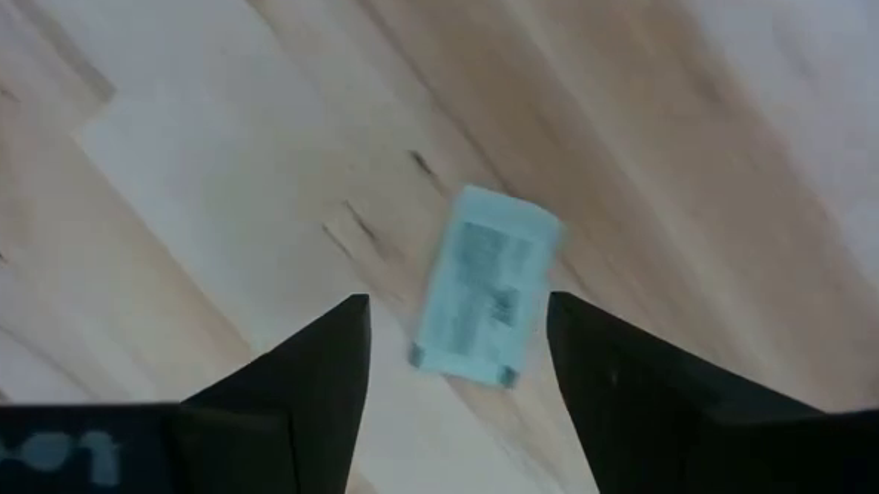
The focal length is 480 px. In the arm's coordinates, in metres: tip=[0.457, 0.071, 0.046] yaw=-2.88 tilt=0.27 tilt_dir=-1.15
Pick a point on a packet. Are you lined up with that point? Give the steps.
Packet: at (485, 285)
Where the gripper would land: (459, 283)
Offset right in the picture ~ 0.008 m
Offset up in the picture ~ 0.000 m
Picture right, in the arm's axes = (cos(yaw), sin(yaw)) = (cos(-2.88), sin(-2.88)) = (-0.966, -0.259)
Picture up, in the arm's axes = (-sin(yaw), cos(yaw)) = (0.259, -0.966)
Move = offset right * picture right + offset up * picture up = 0.008 * (-0.966, -0.259) + 0.000 * (0.259, -0.966) = (-0.008, -0.002) m
New position = tip + move = (0.457, 0.071) + (-0.008, -0.002) = (0.449, 0.069) m
Distance to move = sqrt((-0.008)**2 + (-0.002)**2) = 0.008 m
Lined up (within 0.02 m)? 0.008 < 0.02, so yes
